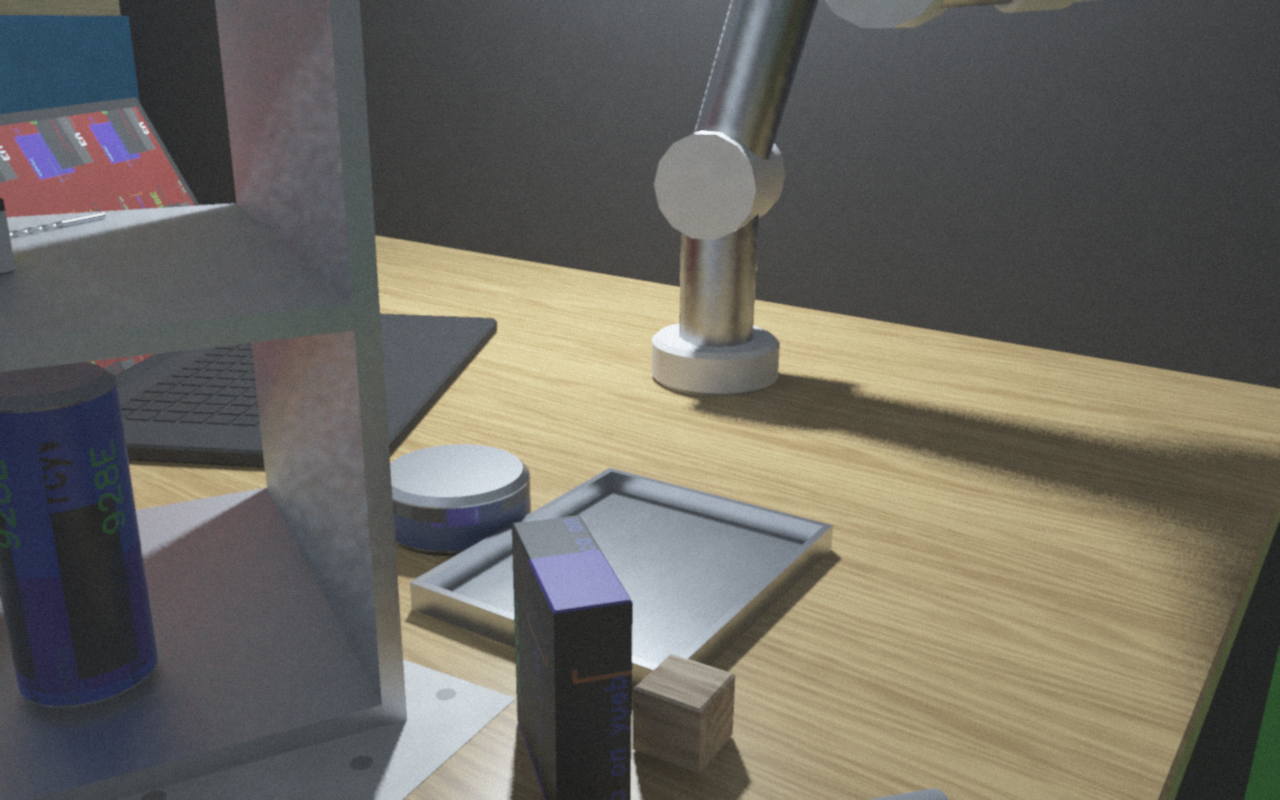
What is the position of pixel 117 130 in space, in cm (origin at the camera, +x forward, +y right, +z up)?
(95.4, -44.9, 23.1)

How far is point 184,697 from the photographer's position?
45.8cm

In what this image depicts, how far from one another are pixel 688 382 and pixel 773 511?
0.814 feet

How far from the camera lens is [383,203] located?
1444 millimetres

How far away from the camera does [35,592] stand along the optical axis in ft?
1.400

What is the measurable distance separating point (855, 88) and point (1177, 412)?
41.3cm

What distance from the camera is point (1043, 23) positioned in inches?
36.50

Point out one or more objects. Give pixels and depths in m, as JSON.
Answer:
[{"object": "block", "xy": [683, 713], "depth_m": 0.426}, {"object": "tray", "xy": [660, 559], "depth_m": 0.596}]

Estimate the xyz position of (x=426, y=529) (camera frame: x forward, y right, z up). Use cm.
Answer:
(59.5, -11.4, -6.9)

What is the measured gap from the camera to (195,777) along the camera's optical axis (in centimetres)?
42.6

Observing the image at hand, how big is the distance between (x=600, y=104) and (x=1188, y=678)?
2.902 ft

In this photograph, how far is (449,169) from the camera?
1.361m

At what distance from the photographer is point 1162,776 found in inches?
17.09

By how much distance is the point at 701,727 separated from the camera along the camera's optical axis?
1.392ft

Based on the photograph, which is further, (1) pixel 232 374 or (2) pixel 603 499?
(1) pixel 232 374

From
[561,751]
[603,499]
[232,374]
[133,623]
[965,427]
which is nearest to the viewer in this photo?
[561,751]

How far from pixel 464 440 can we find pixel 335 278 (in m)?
0.357
